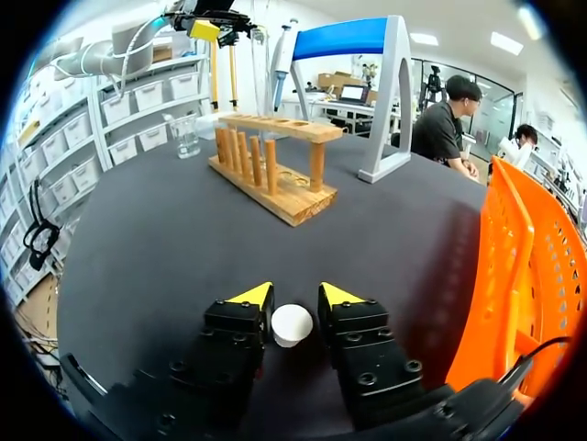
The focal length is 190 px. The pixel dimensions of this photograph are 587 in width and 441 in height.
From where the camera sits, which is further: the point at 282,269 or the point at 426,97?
the point at 426,97

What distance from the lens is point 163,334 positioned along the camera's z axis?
93 millimetres

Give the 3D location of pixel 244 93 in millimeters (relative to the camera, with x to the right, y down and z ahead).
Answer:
(-702, -1607, 2151)

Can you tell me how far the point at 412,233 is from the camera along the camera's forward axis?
171mm

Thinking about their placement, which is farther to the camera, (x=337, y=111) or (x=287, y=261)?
(x=337, y=111)

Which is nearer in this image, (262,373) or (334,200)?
(262,373)

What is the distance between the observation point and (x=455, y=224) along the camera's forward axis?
0.177 m

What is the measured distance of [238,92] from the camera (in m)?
2.089

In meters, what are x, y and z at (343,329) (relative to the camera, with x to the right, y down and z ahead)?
(0.019, 0.046, 0.066)

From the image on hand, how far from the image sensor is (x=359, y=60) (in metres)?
3.230

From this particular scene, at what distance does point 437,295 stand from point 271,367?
12.9 centimetres

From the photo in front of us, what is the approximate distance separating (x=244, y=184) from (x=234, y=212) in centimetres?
4.6

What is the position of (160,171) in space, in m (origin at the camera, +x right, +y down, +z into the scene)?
(-0.296, -0.093, 0.338)

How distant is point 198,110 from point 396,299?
2.386 metres

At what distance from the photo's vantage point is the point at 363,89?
1.743 metres

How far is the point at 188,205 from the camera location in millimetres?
225

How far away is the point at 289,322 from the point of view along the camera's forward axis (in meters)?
0.081

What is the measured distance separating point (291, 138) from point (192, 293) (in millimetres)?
412

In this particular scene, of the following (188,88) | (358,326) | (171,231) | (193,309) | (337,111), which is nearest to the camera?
(358,326)

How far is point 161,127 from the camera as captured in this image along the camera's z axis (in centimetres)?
127.0

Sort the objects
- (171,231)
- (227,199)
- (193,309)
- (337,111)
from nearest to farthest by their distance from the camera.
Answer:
(193,309) → (171,231) → (227,199) → (337,111)

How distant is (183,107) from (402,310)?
2.349m

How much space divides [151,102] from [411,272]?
78.29 inches
